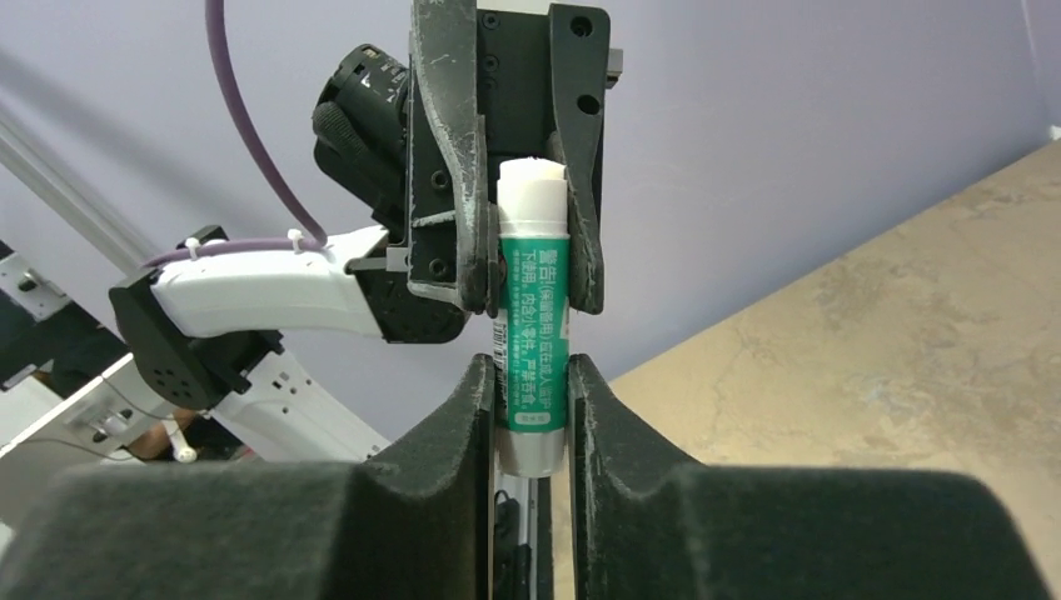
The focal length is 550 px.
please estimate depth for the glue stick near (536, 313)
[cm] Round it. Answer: 13 cm
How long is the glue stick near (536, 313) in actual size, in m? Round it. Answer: 0.08 m
